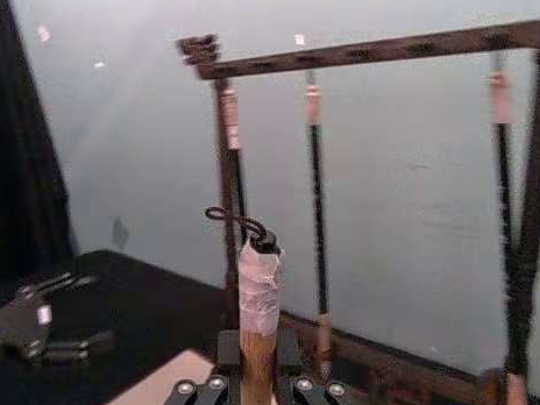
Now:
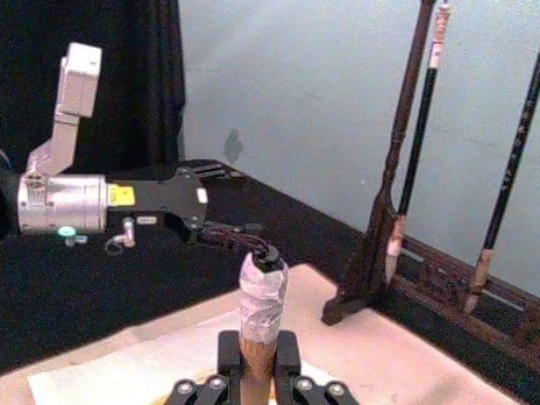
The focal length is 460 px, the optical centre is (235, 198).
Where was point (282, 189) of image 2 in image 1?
[171, 268]
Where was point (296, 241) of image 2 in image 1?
[180, 325]
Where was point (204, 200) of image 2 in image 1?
[45, 320]
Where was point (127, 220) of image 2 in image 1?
out of view
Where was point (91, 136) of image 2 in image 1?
out of view
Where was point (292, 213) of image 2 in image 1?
[180, 293]
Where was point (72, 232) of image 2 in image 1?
out of view
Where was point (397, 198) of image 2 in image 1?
hidden
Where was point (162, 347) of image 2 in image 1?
out of view
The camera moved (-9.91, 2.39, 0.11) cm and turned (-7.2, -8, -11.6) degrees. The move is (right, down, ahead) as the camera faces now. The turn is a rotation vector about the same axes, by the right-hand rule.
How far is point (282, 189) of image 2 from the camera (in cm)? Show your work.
In image 1: (171, 268)
Lens distortion: small
Without the rotation = (171, 268) rotated by (7.2, 8, 11.6) degrees = (229, 202)
Parallax in x = 229 - 282 = -53 px
Pixels from centre = 229 - 235 = -6 px
Depth = (focal length · move right - pixels from centre · move ahead) / parallax = (460 · (-9.91) - (-6) · 0.11) / (-53) = (-4558.6 - (-0.66)) / (-53) = -4557.94 / (-53) = 86.0 cm
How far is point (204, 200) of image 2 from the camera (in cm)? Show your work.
In image 1: (45, 320)
Lens distortion: small
Without the rotation = (45, 320) rotated by (7.2, 8, 11.6) degrees = (106, 224)
Parallax in x = 106 - 204 = -98 px
Pixels from centre = 106 - 235 = -129 px
Depth = (focal length · move right - pixels from centre · move ahead) / parallax = (460 · (-9.91) - (-129) · 0.11) / (-98) = (-4558.6 - (-14.19)) / (-98) = -4544.41 / (-98) = 46.4 cm
